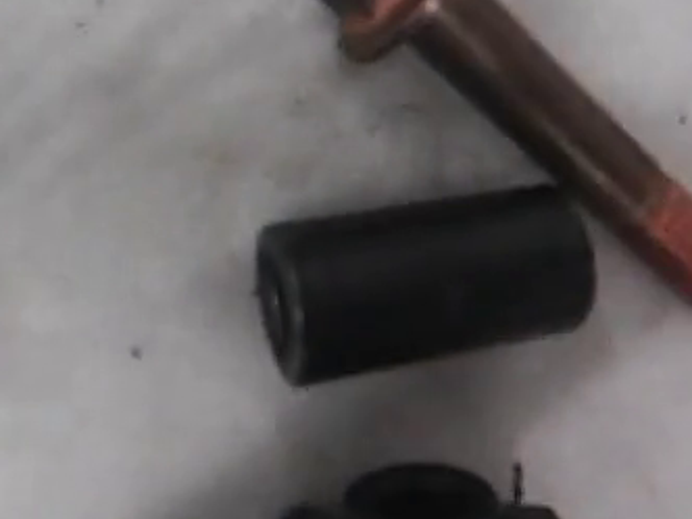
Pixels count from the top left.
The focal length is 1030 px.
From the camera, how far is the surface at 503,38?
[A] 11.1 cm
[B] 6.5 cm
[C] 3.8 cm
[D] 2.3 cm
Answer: [A] 11.1 cm
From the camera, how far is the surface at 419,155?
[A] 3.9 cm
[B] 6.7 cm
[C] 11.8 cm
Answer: [C] 11.8 cm
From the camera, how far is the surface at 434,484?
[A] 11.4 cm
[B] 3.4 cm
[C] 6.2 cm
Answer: [A] 11.4 cm
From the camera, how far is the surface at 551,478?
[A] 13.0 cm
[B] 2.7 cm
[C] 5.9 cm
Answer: [A] 13.0 cm
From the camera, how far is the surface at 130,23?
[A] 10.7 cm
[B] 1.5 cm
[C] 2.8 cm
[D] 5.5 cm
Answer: [A] 10.7 cm
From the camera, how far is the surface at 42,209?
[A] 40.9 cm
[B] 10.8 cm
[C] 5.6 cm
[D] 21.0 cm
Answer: [B] 10.8 cm
